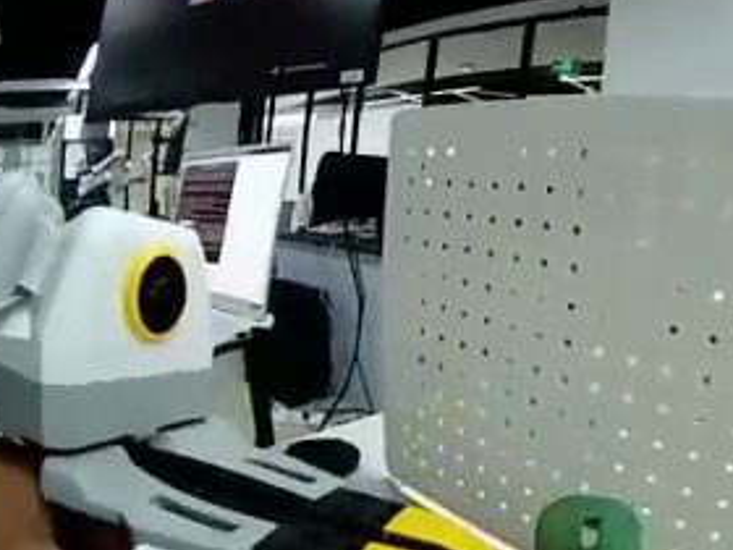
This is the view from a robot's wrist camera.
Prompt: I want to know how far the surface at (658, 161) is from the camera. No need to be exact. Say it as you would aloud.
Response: twenty-nine centimetres

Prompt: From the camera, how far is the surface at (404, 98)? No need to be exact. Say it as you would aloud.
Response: five hundred six centimetres

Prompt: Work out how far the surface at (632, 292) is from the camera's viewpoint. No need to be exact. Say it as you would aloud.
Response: thirty-one centimetres

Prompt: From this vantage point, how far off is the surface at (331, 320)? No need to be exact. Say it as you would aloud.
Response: two hundred seventy-eight centimetres

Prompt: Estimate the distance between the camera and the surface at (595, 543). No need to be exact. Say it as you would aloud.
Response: eleven centimetres

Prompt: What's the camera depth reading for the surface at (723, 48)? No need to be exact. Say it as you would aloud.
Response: two hundred ten centimetres

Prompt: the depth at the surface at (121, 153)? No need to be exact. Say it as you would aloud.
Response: four hundred forty-six centimetres

